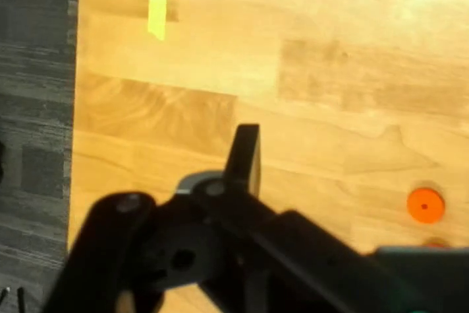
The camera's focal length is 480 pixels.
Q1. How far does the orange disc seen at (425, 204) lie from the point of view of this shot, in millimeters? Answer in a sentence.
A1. The orange disc seen at (425, 204) appears at a camera distance of 503 mm.

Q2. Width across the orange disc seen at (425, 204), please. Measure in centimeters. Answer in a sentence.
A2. In reality, the orange disc seen at (425, 204) is 3.7 cm wide.

